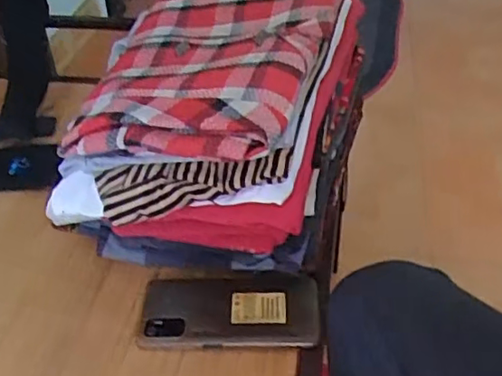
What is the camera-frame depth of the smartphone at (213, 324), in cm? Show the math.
Opposite edges: (141, 312), (320, 309)
Actual span across the view ≈ 16.1 cm
Apparent span = sqrt((320 - 141)^2 + (312 - 309)^2) = 179 px
Focal length ≈ 600 px
Distance from the camera = focal length * actual span / apparent span = 600 * 16.1 / 179 = 54.0 cm
